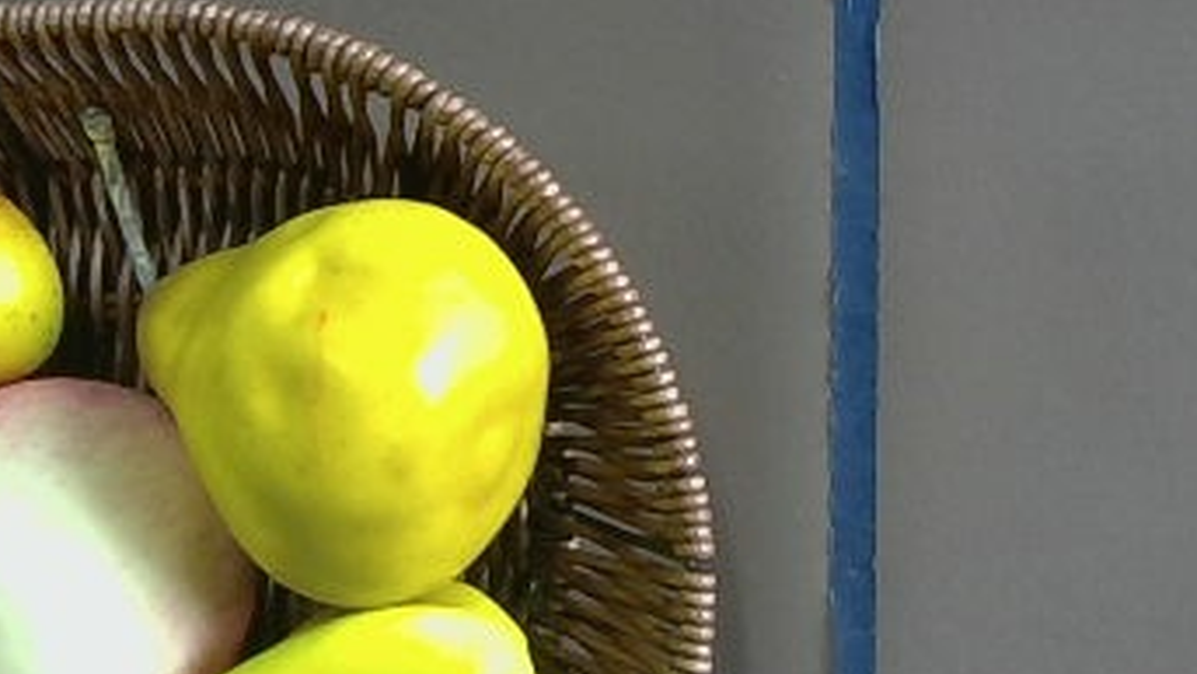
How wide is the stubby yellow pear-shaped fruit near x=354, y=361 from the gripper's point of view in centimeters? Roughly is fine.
Approximately 7 centimeters.
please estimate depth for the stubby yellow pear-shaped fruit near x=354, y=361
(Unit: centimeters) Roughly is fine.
Approximately 28 centimeters.
